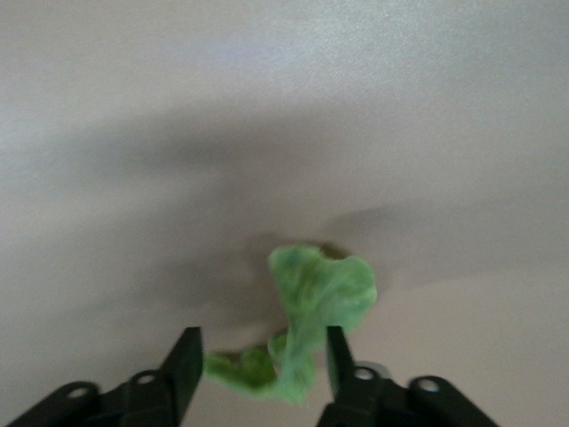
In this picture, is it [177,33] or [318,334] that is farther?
[318,334]

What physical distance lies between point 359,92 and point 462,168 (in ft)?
0.195

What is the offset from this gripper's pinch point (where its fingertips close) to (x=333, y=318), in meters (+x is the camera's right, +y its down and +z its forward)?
(0.035, -0.007, 0.009)

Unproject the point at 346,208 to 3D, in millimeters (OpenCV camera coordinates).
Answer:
(29, -3, 165)

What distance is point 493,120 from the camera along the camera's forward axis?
0.492 feet

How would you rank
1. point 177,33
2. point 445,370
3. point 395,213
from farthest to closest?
1. point 445,370
2. point 395,213
3. point 177,33

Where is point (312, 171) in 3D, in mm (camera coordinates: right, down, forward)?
(12, -20, 159)

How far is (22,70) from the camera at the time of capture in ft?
0.476

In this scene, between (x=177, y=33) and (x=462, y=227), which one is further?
(x=462, y=227)

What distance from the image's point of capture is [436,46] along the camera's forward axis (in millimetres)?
141

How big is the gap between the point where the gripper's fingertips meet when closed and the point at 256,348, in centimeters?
3.8

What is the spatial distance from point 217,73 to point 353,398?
131mm

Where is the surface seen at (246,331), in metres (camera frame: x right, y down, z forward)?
(-0.022, 0.065, 0.192)

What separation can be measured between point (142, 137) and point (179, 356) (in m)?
0.095

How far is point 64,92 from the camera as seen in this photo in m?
0.148

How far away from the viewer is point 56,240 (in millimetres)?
171

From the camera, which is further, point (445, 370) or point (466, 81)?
point (445, 370)

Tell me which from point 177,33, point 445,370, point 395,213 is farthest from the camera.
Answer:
point 445,370

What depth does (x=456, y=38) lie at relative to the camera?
5.52 inches

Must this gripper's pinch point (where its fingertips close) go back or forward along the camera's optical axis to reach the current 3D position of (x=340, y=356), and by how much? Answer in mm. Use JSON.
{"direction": "back", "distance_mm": 36}

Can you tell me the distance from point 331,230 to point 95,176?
4.52 inches

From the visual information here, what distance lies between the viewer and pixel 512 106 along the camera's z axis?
0.148 metres

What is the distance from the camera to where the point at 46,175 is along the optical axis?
0.525 ft

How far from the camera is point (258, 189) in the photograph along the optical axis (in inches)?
6.42

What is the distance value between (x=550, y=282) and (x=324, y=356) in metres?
0.125

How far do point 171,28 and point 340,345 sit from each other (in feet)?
0.477

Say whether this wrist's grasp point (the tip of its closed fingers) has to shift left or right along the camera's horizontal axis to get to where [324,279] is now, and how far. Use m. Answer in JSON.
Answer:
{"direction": "right", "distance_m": 0.030}
